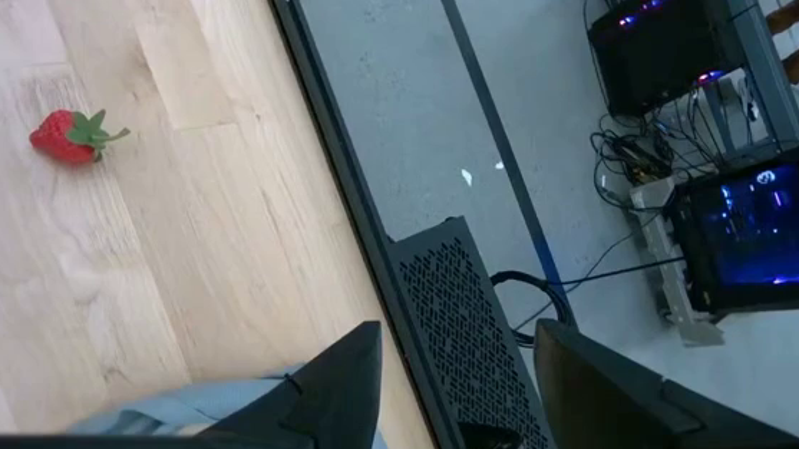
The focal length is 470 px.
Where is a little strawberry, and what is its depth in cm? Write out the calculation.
Pixel: (71, 136)
Opposite edges: (78, 112), (78, 164)
Size in the image = 164 - 112 = 52 px
Physical size: about 3.3 cm
Depth = focal length * physical size / size in the image = 470 * 3.3 / 52 = 29.8 cm
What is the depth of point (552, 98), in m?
2.02
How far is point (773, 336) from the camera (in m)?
2.64
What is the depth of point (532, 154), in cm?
187.6
